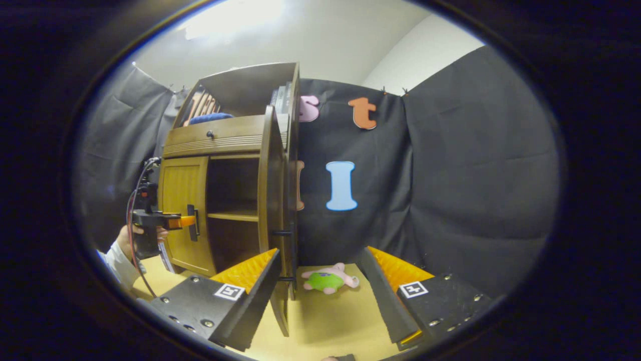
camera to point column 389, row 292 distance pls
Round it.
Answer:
0.07 meters.
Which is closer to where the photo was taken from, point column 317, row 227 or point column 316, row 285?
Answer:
Point column 316, row 285.
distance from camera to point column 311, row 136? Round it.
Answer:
0.87 meters.
